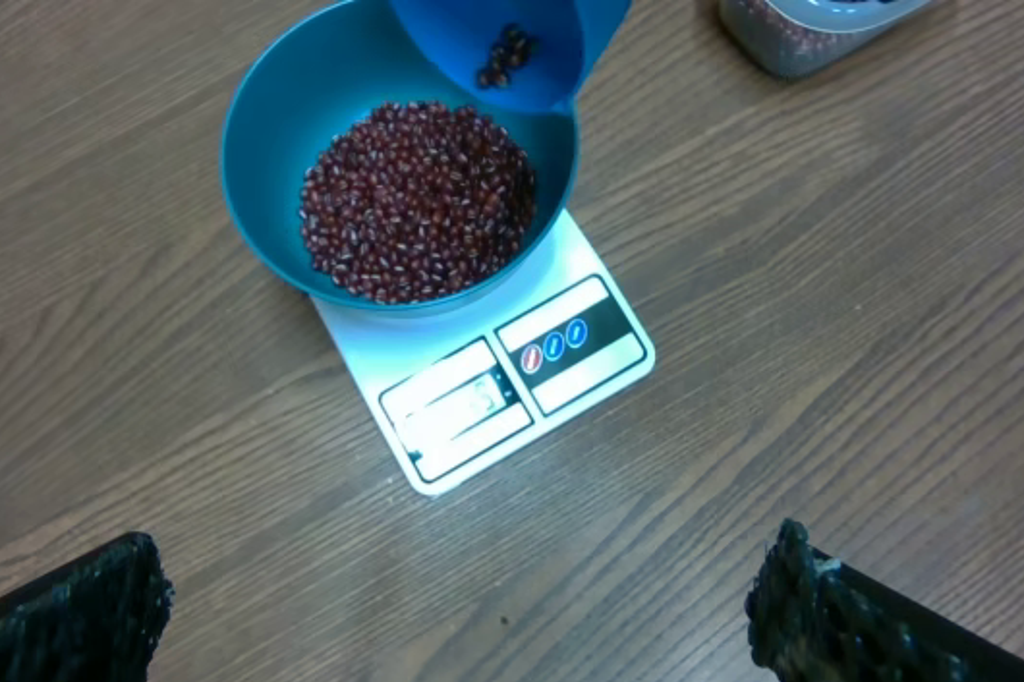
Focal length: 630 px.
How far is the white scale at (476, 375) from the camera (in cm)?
34.8
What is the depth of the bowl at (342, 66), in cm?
30.7
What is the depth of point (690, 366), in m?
0.36
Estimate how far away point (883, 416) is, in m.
0.34
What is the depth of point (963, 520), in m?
0.33
